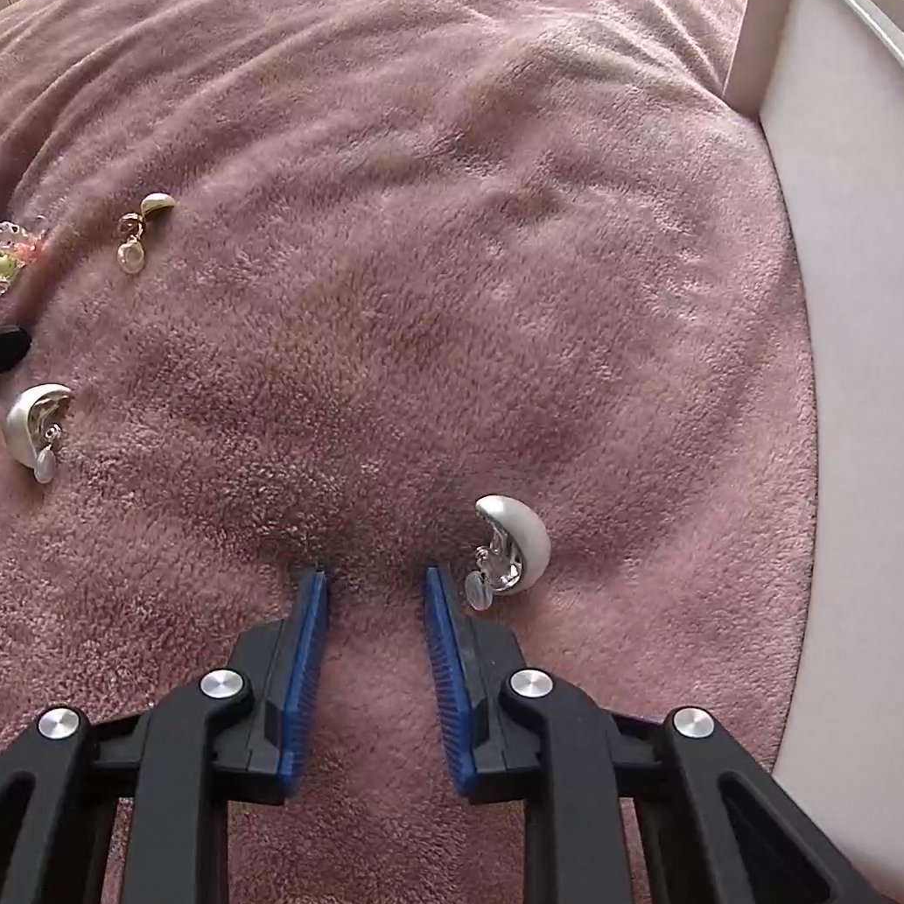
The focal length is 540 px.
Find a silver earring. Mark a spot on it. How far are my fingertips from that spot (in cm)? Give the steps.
Where the fingertips would meet: at (381, 591), depth ≈ 12.9 cm
Silver earring: at (515, 558), depth ≈ 11.3 cm
Forward = object depth − fingertip depth = 11.3 − 12.9 = -1.6 cm
Right of the fingertips ≈ 2.9 cm
Down from the fingertips ≈ -1.1 cm
Distance = √(forward² + right² + down²) = √((-1.6)² + 2.9² + (-1.1)²) = 3.5 cm
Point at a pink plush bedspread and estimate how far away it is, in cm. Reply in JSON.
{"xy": [476, 239], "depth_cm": 14.0}
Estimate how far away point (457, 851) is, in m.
0.096
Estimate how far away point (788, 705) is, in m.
0.093
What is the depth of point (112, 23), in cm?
19.1
